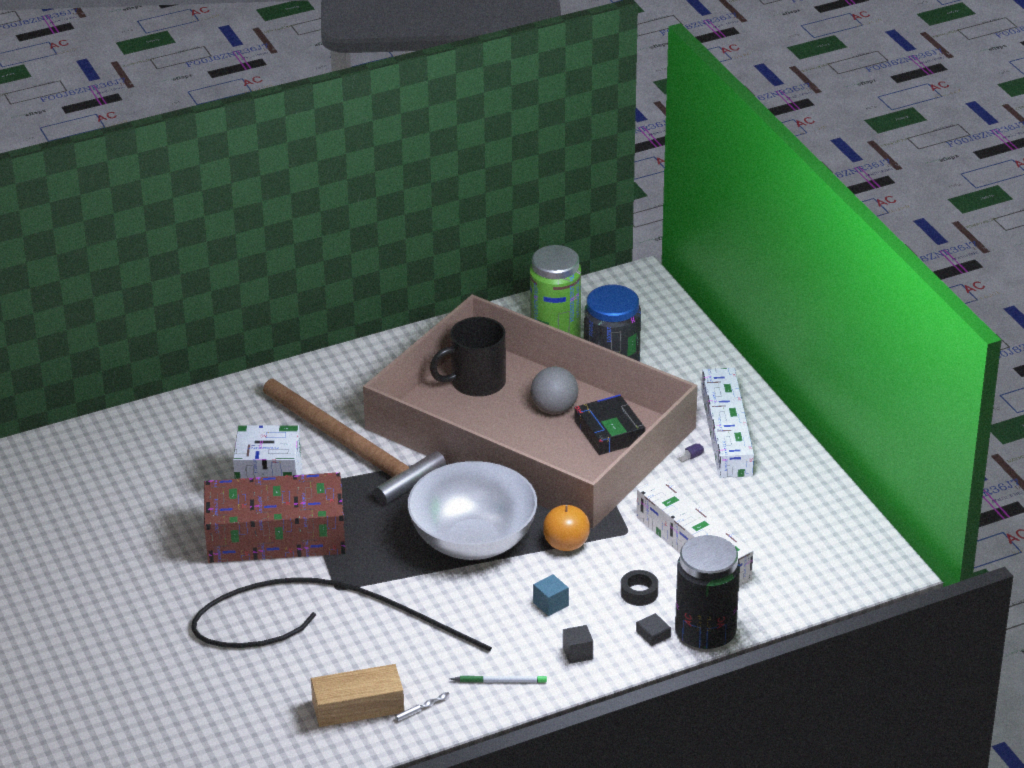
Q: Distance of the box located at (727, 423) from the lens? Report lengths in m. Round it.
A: 3.9 metres
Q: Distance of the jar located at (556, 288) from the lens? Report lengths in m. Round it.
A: 4.0 metres
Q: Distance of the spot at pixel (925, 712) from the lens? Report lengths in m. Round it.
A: 3.6 metres
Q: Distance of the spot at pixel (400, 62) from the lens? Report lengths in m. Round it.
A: 4.0 metres
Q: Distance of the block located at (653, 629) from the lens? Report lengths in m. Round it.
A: 3.6 metres
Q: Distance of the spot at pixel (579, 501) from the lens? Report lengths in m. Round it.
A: 3.8 metres
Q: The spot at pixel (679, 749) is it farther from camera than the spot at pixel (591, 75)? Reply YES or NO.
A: NO
